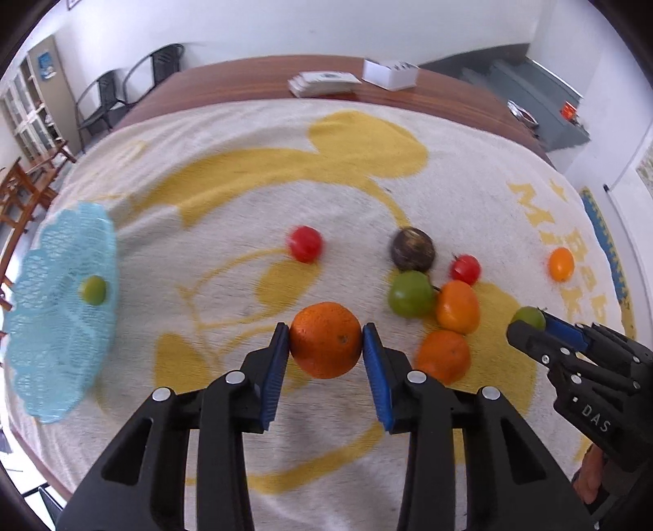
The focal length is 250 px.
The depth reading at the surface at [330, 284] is nineteen centimetres.
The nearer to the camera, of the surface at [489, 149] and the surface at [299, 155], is the surface at [299, 155].
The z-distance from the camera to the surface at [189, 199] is twenty-two centimetres.
